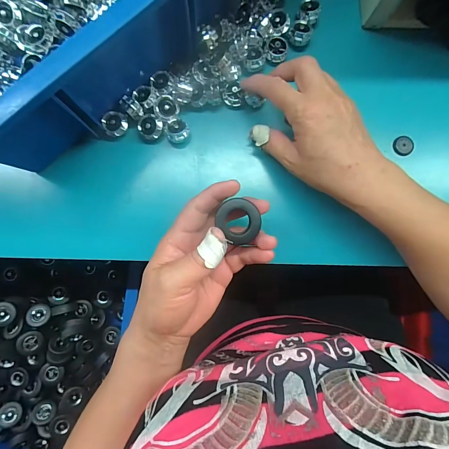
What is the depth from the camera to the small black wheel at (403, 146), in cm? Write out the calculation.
Edge pixels: (392, 146), (414, 146)
Real size across the line of sight ≈ 2.4 cm
Apparent size = 414 − 392 = 22 px
Focal length ≈ 290 px
Depth = focal length × real size ÷ apparent size = 290 × 2.4 ÷ 22 = 31.6 cm
